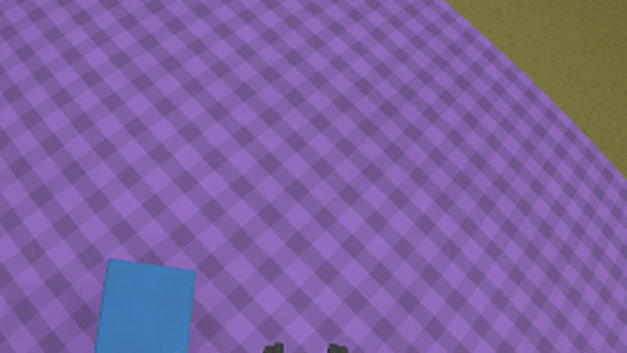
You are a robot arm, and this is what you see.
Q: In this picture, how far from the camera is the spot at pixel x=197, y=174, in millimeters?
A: That's 324 millimeters.
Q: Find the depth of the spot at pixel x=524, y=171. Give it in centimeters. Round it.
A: Looks like 40 centimeters.
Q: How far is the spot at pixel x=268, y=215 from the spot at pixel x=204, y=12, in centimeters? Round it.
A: Roughly 16 centimeters.
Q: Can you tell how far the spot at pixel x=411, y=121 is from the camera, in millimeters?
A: Close to 386 millimeters.
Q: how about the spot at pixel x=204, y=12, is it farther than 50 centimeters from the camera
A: No.
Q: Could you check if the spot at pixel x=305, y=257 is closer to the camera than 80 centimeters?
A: Yes.
